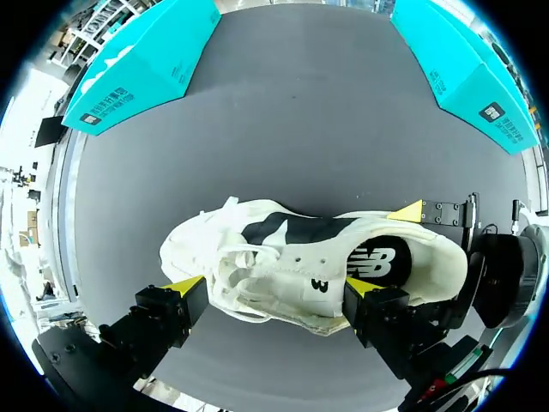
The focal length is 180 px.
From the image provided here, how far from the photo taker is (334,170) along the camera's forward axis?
19.4 centimetres

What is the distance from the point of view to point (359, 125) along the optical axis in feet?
0.622

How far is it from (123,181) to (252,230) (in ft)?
0.969

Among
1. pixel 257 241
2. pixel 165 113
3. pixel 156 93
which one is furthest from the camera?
pixel 165 113

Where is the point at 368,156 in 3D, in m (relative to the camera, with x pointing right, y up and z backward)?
(0.113, 0.064, -0.188)

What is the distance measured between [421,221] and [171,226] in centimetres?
29.6

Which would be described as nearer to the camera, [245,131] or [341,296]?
[341,296]

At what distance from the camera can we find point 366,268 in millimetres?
151

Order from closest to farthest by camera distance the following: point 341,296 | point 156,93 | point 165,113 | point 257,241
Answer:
point 341,296 < point 257,241 < point 156,93 < point 165,113

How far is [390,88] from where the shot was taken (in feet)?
0.592

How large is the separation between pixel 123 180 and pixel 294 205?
1.025 feet

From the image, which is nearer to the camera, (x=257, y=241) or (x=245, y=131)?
(x=257, y=241)

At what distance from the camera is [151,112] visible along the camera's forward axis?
0.809 ft

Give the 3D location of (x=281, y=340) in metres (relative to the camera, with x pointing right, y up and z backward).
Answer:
(0.012, -0.175, -0.198)

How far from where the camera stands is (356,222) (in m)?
0.120

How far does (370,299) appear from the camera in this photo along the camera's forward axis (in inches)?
2.71

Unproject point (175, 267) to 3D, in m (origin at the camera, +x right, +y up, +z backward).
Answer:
(-0.099, -0.058, -0.159)

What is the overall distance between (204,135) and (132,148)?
6.83 inches

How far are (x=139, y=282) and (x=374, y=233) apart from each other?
355 millimetres

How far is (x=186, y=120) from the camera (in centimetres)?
23.0

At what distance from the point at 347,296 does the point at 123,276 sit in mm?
384

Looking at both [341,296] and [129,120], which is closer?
[341,296]

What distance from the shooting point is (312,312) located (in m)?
0.104
